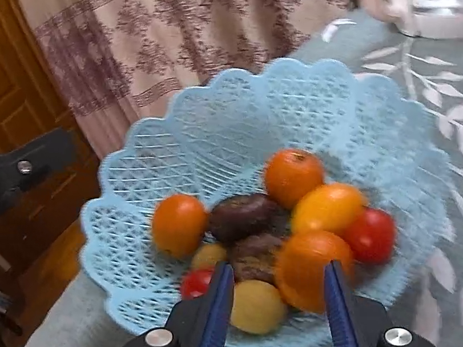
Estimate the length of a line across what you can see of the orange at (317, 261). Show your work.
Physical span ≈ 3.8 cm
Edge pixels: (284, 300), (339, 237)
Span in pixels = √((339 − 284)² + (300 − 237)²) = 84 px
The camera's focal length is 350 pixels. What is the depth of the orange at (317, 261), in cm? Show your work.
Distance = focal length × physical span ÷ span in pixels = 350 × 3.8 ÷ 84 = 15.8 cm
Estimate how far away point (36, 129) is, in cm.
140.8
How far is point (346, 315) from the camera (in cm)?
8.7
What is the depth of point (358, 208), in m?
0.186
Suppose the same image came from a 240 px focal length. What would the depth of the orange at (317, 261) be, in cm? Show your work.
Distance = focal length × physical span ÷ span in pixels = 240 × 3.8 ÷ 84 = 10.9 cm
